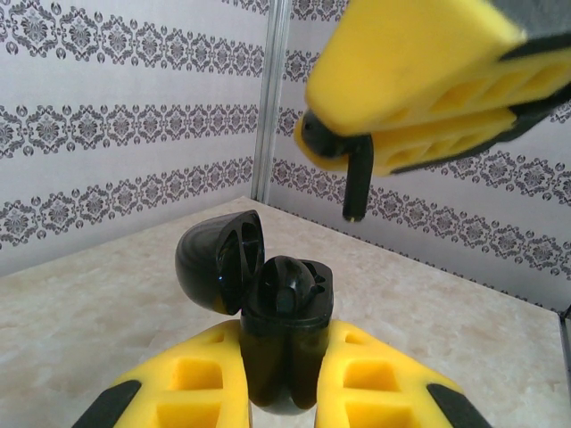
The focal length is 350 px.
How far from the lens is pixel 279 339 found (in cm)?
7.1

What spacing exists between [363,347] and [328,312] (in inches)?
0.40

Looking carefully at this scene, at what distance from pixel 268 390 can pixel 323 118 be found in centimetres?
6.2

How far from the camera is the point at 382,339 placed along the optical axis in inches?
19.10

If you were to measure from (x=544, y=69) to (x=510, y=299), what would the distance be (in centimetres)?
67.4

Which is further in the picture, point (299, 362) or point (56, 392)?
point (56, 392)

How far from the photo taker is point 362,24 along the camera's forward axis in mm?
73

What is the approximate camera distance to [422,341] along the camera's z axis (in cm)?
49.0

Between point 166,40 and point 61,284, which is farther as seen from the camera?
point 166,40

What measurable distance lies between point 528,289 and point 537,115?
72.6cm

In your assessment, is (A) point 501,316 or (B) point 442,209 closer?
(A) point 501,316

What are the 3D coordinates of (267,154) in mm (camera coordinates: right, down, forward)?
(-33, -166, 938)

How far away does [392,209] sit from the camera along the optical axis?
2.617 ft

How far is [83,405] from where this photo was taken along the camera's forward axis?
0.34 m

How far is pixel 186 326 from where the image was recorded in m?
0.46

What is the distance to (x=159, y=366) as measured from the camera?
0.07m

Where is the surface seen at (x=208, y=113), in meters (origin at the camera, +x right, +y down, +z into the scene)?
(-0.155, -0.224, 0.762)

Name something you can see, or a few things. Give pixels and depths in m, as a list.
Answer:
- black earbud (354, 183): 0.089 m
- black charging case (285, 312): 0.072 m
